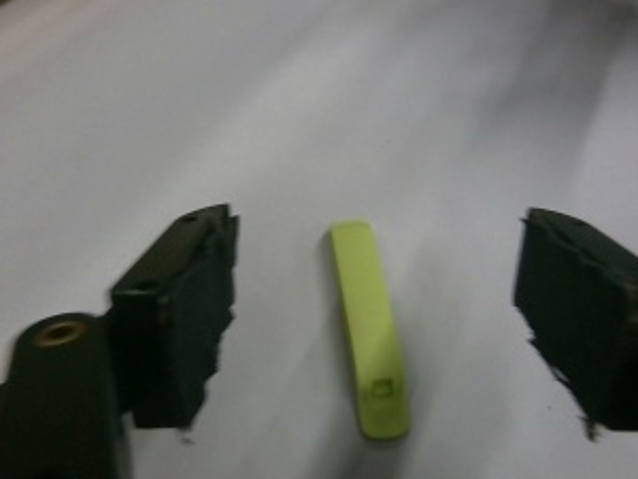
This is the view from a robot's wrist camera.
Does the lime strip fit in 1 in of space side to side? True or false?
true

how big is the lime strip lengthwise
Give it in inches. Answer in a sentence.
Physically, the lime strip is about 2.6 in in length.

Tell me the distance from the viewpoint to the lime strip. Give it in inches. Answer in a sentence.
The depth of the lime strip is 5.2 in.

